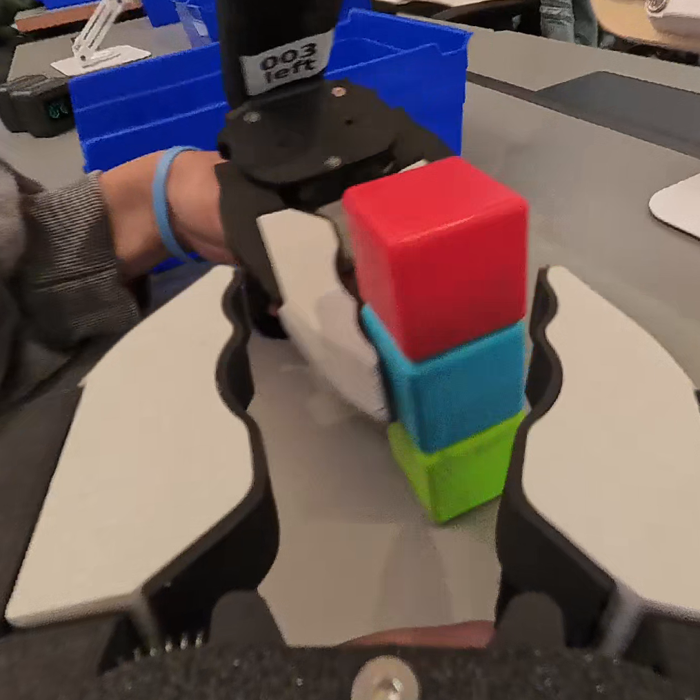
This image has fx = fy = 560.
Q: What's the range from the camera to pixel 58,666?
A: Roughly 2.3 inches
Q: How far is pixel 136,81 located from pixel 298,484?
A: Roughly 17.1 inches
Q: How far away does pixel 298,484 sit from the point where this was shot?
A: Roughly 9.7 inches
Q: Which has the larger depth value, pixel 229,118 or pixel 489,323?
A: Pixel 229,118
